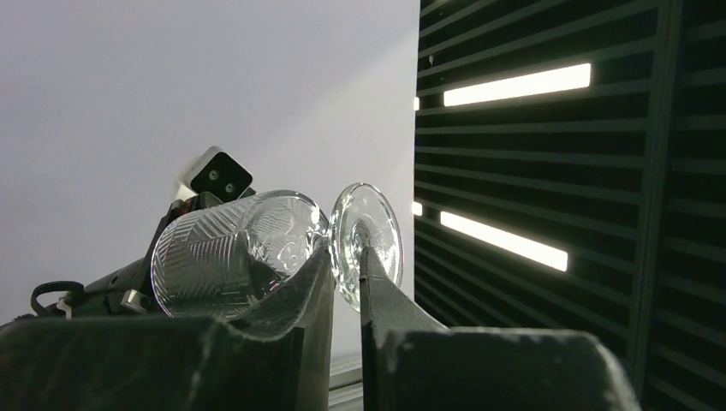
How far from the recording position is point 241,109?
0.71 meters

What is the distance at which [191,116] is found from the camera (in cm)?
68.5

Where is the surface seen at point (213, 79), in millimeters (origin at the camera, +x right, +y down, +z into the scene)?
(-275, -245, 688)

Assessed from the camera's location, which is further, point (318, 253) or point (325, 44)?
point (325, 44)

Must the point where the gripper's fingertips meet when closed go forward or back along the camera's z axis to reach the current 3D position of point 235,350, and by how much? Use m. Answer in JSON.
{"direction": "back", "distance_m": 0.107}

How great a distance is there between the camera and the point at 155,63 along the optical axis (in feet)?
2.13

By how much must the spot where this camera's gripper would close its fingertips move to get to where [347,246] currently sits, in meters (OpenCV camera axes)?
(0.000, -0.004, -0.018)

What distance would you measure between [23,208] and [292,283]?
29.48 inches

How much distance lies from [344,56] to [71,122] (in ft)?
1.67

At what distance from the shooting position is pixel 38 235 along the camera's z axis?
625 millimetres

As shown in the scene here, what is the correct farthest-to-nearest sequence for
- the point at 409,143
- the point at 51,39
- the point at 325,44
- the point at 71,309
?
the point at 409,143, the point at 325,44, the point at 51,39, the point at 71,309

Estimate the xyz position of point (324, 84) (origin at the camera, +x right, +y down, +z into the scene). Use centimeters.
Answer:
(-7.4, -26.0, 76.6)

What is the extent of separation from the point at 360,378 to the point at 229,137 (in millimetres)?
642

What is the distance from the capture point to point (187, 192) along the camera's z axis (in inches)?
12.10

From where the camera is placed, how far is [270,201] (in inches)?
6.17

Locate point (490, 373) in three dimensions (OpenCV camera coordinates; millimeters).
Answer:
(10, 13, 30)

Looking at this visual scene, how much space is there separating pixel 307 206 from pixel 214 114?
0.62 metres

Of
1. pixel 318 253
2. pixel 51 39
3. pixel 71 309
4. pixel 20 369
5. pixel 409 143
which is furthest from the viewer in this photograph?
pixel 409 143

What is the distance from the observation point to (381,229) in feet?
0.50

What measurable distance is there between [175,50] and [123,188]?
10.41 inches

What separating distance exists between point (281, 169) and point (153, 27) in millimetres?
330

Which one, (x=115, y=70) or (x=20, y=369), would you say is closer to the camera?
(x=20, y=369)

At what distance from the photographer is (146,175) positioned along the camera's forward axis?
2.208 ft

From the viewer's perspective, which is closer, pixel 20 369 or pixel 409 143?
pixel 20 369

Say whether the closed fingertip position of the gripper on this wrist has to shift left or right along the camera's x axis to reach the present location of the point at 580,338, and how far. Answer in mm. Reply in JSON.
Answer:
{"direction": "right", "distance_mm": 24}

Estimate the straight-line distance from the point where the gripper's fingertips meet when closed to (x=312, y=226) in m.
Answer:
0.02

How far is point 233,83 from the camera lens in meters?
0.70
